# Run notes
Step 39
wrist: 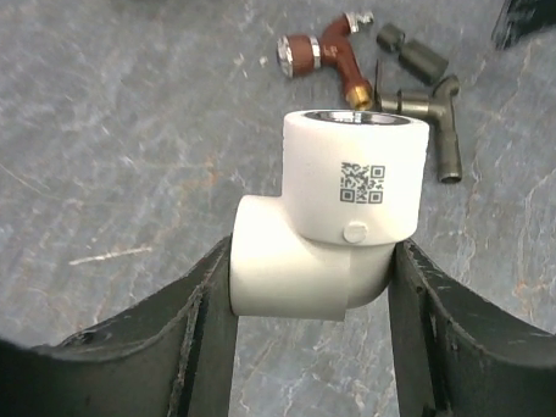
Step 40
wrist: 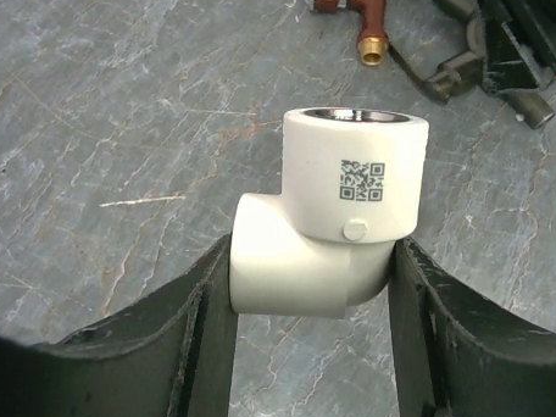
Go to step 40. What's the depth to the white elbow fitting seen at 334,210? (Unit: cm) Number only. 11.4
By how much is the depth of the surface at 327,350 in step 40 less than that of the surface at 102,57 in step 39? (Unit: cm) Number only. 16.2
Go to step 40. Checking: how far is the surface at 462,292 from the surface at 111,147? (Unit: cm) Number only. 35.8
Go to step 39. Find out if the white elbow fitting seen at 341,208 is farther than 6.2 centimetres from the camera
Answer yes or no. yes
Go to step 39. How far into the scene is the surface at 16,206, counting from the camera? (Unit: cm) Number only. 43.8
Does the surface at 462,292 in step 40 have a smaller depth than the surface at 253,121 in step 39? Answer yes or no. yes
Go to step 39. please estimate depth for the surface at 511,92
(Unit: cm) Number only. 42.8
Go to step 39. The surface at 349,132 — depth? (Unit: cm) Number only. 10.9
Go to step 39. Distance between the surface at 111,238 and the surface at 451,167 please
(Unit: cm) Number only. 29.2
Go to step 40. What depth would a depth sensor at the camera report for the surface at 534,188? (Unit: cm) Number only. 34.4
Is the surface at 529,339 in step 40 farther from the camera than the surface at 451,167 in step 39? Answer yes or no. no
